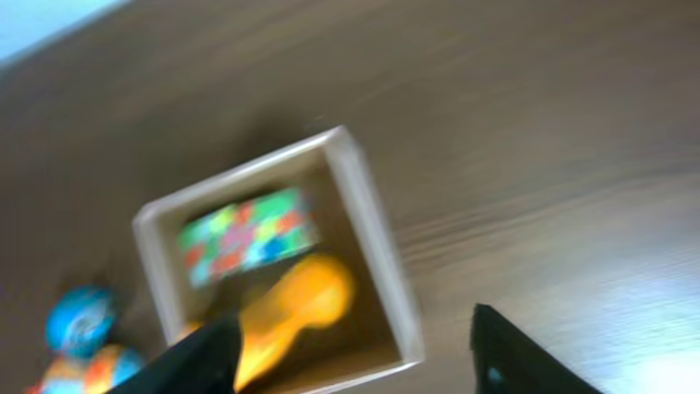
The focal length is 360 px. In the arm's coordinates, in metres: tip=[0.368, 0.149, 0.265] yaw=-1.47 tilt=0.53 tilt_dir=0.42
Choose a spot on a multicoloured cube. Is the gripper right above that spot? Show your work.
Multicoloured cube: pixel (258, 231)
Spot straight below the gripper: (391, 259)
Error right in the image ≈ -0.126 m
Error up in the image ≈ 0.020 m
Image right, in the arm's axes = (cos(yaw), sin(yaw)) = (cos(-1.47), sin(-1.47)) = (0.101, -0.995)
Image up, in the arm's axes = (-sin(yaw), cos(yaw)) = (0.995, 0.101)
Move = error right * image right + error up * image up = -0.126 * (0.101, -0.995) + 0.020 * (0.995, 0.101) = (0.007, 0.127) m
Goal = tip + move = (0.368, 0.149) + (0.007, 0.127) = (0.375, 0.276) m
Distance to move = sqrt(0.007^2 + 0.127^2) = 0.127 m
Lined up (within 0.02 m)? 0.127 >= 0.02, so no
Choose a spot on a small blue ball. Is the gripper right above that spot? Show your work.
Small blue ball: pixel (83, 316)
Spot straight below the gripper: (391, 259)
Error right in the image ≈ -0.329 m
Error up in the image ≈ -0.073 m
Image right, in the arm's axes = (cos(yaw), sin(yaw)) = (cos(-1.47), sin(-1.47)) = (0.101, -0.995)
Image up, in the arm's axes = (-sin(yaw), cos(yaw)) = (0.995, 0.101)
Move = error right * image right + error up * image up = -0.329 * (0.101, -0.995) + (-0.073) * (0.995, 0.101) = (-0.106, 0.320) m
Goal = tip + move = (0.368, 0.149) + (-0.106, 0.320) = (0.262, 0.469) m
Distance to move = sqrt((-0.106)^2 + 0.320^2) = 0.337 m
Lined up (within 0.02 m)? 0.337 >= 0.02, so no
